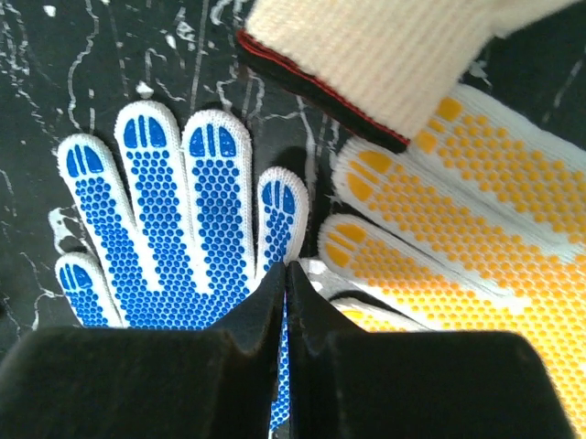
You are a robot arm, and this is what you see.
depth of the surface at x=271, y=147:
143 mm
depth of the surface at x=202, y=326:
179 mm
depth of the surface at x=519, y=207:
123 mm
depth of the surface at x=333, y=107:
106 mm
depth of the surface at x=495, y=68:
115 mm
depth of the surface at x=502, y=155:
118 mm
